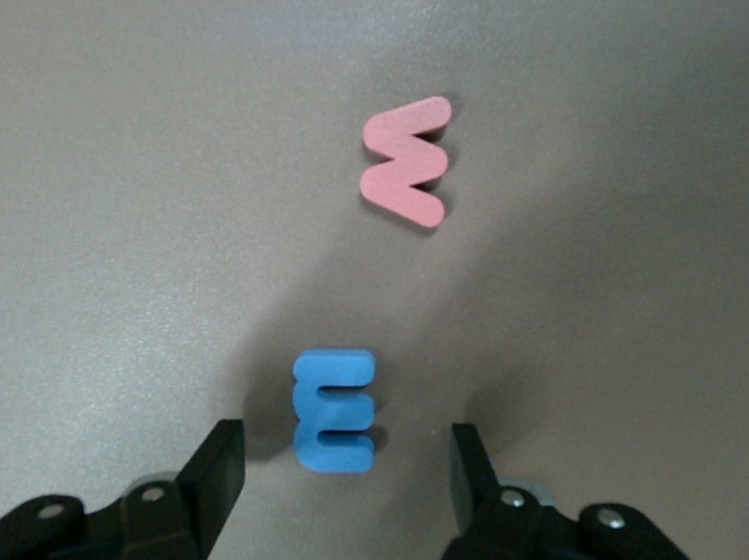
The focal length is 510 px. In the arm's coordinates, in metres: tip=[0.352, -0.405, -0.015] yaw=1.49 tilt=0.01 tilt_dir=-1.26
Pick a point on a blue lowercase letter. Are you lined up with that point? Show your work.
Blue lowercase letter: at (335, 411)
Spot straight below the gripper: (345, 459)
Error right in the picture ≈ -0.002 m
Error up in the picture ≈ 0.020 m
Picture right, in the arm's axes = (cos(yaw), sin(yaw)) = (cos(1.49), sin(1.49)) = (0.081, 0.997)
Picture up, in the arm's axes = (-sin(yaw), cos(yaw)) = (-0.997, 0.081)
Move = error right × picture right + error up × picture up = -0.002 × (0.081, 0.997) + 0.020 × (-0.997, 0.081) = (-0.020, 0.000) m
Goal = tip + move = (0.352, -0.405) + (-0.020, 0.000) = (0.332, -0.405) m
Distance to move = √((-0.020)² + 0.000²) = 0.02000 m
Lined up (within 0.02 m)? 0.02000 ≥ 0.02, so no
